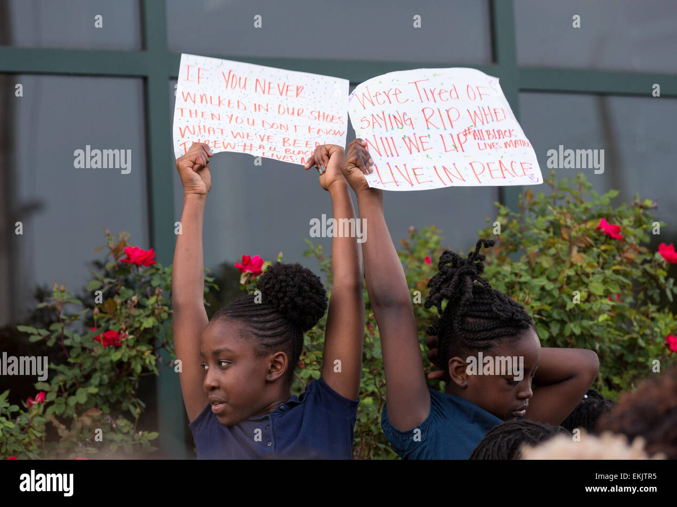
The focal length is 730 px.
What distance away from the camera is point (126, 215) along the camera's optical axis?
3.52 m

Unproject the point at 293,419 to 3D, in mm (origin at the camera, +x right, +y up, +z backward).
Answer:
(-130, -477, -2086)

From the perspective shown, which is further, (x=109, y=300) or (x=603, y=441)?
(x=109, y=300)

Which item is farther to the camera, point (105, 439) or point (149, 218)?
point (149, 218)

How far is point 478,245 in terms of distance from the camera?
217 cm

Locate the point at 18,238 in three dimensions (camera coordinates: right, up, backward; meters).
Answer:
(-1.50, 0.07, -3.41)

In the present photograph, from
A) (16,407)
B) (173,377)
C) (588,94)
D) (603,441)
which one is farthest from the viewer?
(588,94)

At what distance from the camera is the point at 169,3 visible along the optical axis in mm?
3633

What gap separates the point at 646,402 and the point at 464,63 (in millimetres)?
3327

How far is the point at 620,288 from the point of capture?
3377 millimetres

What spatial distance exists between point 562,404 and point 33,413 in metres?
1.95

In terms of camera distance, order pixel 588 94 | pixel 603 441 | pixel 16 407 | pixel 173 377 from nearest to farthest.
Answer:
pixel 603 441, pixel 16 407, pixel 173 377, pixel 588 94

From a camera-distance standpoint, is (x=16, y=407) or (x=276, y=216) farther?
(x=276, y=216)

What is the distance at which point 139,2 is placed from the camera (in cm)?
358

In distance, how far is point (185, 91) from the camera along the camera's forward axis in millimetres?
2396

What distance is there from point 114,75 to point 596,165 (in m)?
2.69

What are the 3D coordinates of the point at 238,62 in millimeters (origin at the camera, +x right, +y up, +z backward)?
(-342, 654, -2486)

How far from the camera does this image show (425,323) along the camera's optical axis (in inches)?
127

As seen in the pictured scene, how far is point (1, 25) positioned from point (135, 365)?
1.78m

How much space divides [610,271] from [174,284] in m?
2.00

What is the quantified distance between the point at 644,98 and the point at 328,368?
312 cm

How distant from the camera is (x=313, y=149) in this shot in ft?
7.89

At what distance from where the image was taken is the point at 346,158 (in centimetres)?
228
